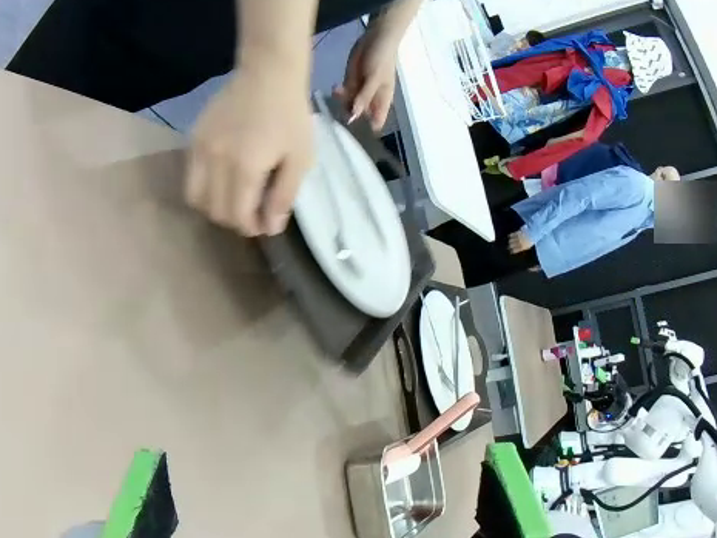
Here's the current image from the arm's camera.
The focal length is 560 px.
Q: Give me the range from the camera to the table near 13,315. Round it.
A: I'd estimate 33 cm.
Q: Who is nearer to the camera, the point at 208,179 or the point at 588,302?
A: the point at 208,179
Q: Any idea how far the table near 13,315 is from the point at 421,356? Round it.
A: Around 66 cm, point to point.
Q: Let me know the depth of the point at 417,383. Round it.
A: 87 cm, roughly.
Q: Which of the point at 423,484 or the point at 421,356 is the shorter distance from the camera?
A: The point at 423,484.
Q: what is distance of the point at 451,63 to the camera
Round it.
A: 174 cm, roughly.
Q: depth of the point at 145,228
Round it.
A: Roughly 46 cm from the viewpoint.
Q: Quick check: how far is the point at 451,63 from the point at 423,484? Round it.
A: They're about 140 cm apart.
